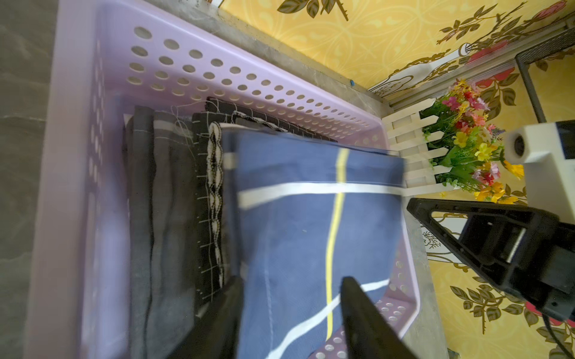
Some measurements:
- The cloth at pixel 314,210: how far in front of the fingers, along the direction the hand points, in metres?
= 0.058
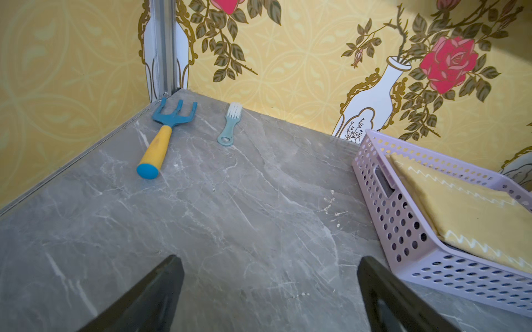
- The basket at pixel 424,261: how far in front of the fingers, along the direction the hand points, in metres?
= 0.074
